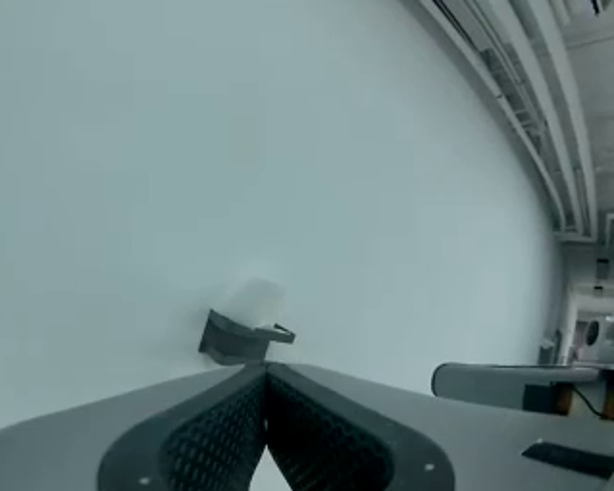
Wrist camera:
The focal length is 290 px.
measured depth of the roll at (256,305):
0.64 meters
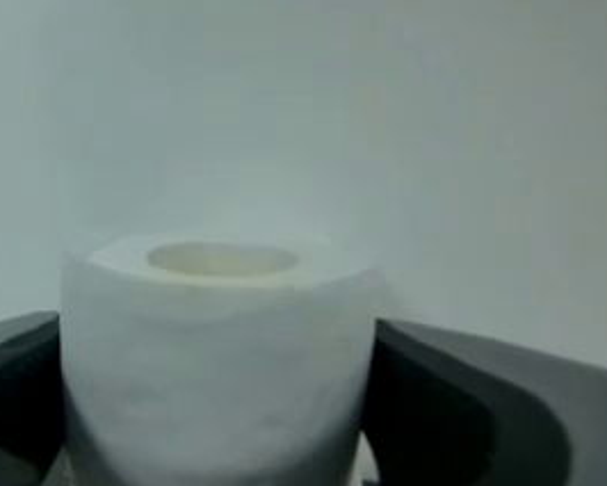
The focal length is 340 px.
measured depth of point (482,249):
0.12 meters
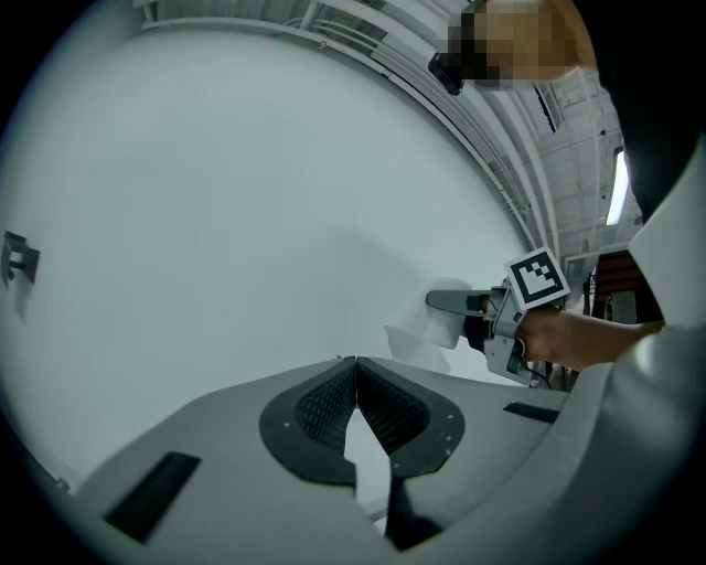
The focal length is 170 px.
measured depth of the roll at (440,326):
0.23 meters
